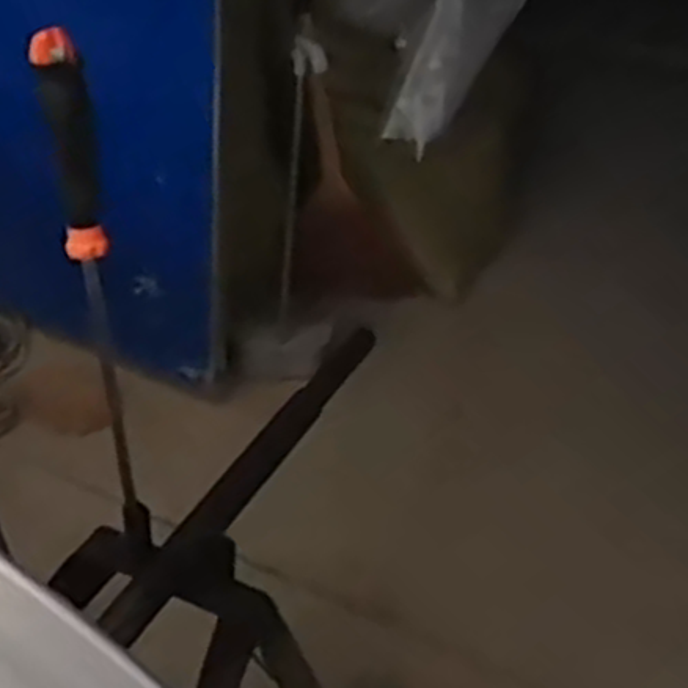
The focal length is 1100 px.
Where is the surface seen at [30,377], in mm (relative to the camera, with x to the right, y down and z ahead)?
(-597, 64, 2108)

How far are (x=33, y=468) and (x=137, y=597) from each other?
93.5 cm

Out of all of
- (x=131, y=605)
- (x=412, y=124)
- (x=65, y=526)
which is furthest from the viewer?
(x=412, y=124)

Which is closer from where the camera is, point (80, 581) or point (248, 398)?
point (80, 581)

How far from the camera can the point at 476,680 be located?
5.285 feet

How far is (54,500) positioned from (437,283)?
93.8 centimetres

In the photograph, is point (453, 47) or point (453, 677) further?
point (453, 47)

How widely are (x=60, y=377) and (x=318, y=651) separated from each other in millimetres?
791

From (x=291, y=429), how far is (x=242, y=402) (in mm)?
847

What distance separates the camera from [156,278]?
204.8 centimetres

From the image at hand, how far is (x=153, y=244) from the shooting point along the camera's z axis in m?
2.022

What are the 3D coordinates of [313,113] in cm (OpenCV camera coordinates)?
(-6.8, -51.0, 244.8)

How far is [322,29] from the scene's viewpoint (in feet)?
8.139

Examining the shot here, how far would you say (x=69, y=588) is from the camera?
116.2 cm

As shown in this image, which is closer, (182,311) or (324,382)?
(324,382)

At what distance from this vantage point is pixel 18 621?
1.862ft

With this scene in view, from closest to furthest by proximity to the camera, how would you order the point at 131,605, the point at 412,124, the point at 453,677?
the point at 131,605 < the point at 453,677 < the point at 412,124

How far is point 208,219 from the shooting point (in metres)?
1.999

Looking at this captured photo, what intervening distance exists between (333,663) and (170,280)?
77.9cm

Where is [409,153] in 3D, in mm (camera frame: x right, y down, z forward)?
(132, -385, 2228)

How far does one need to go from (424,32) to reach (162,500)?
111.6 centimetres

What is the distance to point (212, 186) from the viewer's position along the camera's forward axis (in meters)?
1.965

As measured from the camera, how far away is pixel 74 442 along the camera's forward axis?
200.3cm
